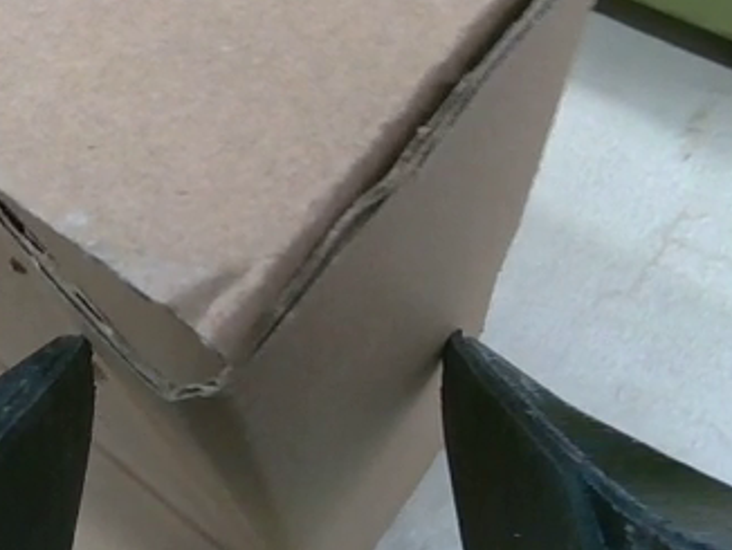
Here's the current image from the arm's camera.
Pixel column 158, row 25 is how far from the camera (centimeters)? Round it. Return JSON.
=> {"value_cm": 8}
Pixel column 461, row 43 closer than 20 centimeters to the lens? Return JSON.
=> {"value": true}
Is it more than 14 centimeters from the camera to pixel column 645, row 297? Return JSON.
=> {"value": true}
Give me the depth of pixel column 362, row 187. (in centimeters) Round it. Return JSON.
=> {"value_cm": 8}
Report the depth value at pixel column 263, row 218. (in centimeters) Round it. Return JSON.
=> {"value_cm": 7}
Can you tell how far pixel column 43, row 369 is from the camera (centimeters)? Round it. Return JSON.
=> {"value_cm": 12}
